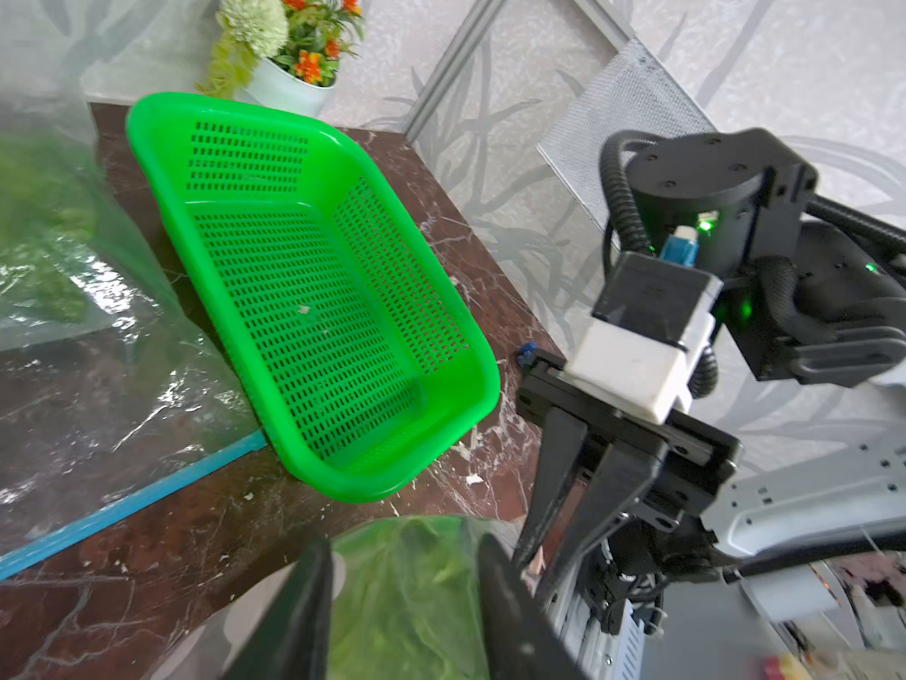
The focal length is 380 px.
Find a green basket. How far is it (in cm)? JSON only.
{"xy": [348, 331], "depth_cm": 45.1}
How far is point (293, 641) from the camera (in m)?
0.065
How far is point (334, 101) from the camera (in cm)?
67.4
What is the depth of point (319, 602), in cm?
8.1
